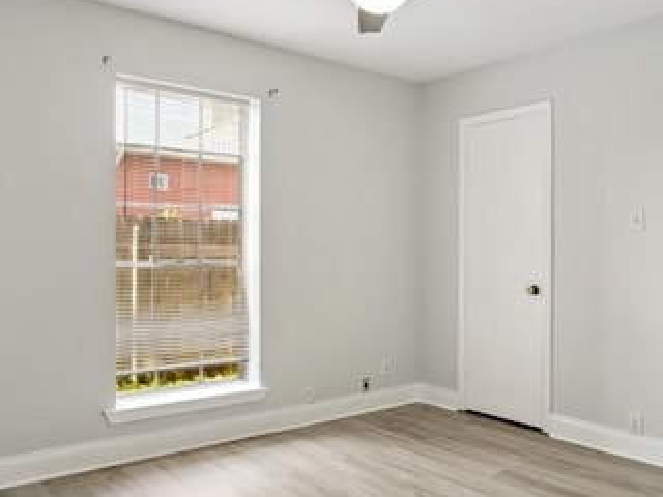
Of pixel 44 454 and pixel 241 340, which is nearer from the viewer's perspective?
pixel 44 454

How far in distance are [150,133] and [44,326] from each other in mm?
1334

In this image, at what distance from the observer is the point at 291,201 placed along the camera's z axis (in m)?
4.58

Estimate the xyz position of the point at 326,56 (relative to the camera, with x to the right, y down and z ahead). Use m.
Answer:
(-0.04, -1.43, 4.69)

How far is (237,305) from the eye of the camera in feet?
14.6

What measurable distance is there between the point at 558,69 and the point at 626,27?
514 mm

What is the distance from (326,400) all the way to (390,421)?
1.65 ft

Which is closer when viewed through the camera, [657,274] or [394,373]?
[657,274]

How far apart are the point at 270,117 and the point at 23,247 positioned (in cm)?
184

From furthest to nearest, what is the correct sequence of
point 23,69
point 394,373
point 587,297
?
point 394,373, point 587,297, point 23,69

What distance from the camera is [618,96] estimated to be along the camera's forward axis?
3973 millimetres

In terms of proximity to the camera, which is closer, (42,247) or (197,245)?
(42,247)

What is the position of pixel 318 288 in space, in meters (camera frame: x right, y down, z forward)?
(-0.10, 0.30, 4.74)

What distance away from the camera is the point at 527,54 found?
451cm

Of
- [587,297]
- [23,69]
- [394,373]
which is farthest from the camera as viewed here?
[394,373]

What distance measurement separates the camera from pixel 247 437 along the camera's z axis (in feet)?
13.9

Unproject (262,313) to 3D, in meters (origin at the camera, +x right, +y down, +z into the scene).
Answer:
(-0.48, 0.46, 4.43)

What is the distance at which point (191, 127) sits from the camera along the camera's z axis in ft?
13.8

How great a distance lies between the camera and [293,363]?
4.59 m

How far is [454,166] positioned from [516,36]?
48.4 inches

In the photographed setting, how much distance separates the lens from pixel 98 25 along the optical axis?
12.2 feet

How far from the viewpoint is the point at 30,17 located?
348cm

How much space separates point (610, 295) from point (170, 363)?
113 inches
